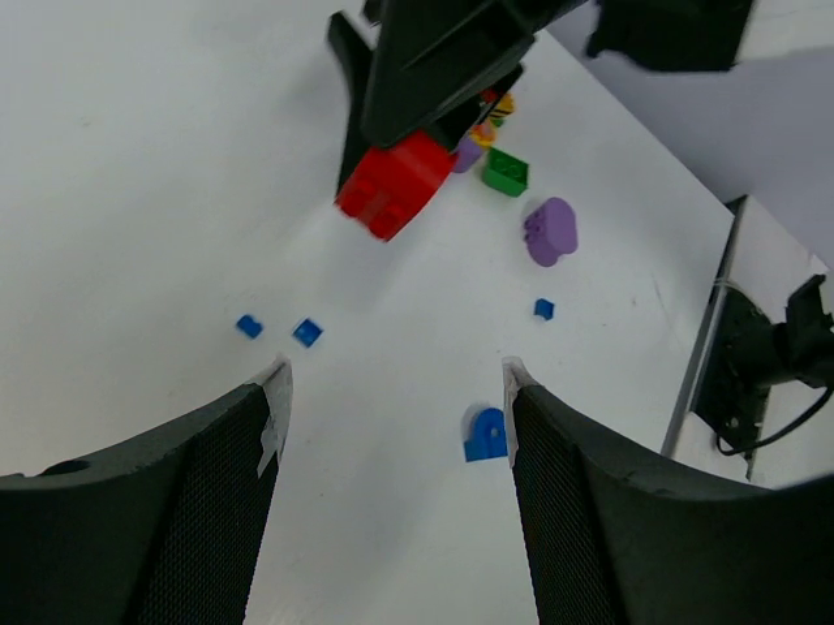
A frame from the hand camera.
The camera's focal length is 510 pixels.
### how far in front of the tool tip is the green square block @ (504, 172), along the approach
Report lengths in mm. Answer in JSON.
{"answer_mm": 352}

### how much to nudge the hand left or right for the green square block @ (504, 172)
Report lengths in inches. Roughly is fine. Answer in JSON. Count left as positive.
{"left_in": -4}

